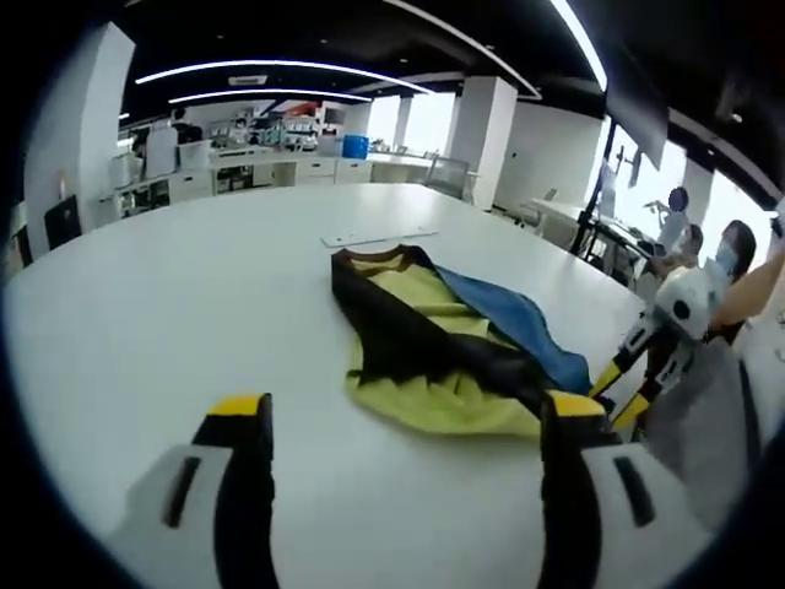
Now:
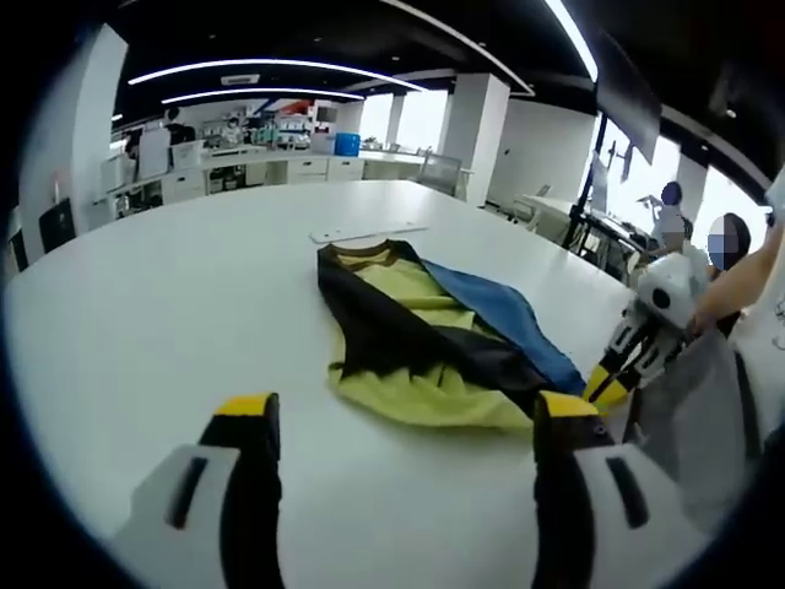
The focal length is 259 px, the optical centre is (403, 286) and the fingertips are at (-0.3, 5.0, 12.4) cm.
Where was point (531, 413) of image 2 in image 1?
[539, 413]
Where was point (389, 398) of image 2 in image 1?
[407, 406]
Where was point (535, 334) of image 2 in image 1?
[547, 341]
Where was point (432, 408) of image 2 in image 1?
[450, 415]
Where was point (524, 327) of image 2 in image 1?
[536, 334]
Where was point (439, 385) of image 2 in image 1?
[457, 393]
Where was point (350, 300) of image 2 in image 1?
[366, 306]
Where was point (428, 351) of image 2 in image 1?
[445, 359]
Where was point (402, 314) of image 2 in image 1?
[419, 321]
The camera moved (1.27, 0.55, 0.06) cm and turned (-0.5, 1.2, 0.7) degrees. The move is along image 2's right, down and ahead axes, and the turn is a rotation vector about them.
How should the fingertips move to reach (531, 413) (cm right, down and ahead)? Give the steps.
In image 1: (539, 413)
Lens distortion: too large to triangulate
Depth ≈ 20.8 cm
Right of the camera ≈ 12.5 cm
Down from the camera ≈ 12.3 cm
From the fingertips = (right, down, depth) - fingertips = (12.5, 12.3, 20.8) - (-0.3, 5.0, 12.4) = (12.8, 7.3, 8.4) cm
Between the fingers? no
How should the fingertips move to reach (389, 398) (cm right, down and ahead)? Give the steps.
In image 1: (407, 406)
Lens distortion: too large to triangulate
Depth ≈ 21.5 cm
Right of the camera ≈ -1.3 cm
Down from the camera ≈ 9.9 cm
From the fingertips = (right, down, depth) - fingertips = (-1.3, 9.9, 21.5) - (-0.3, 5.0, 12.4) = (-1.0, 4.9, 9.1) cm
Between the fingers? no
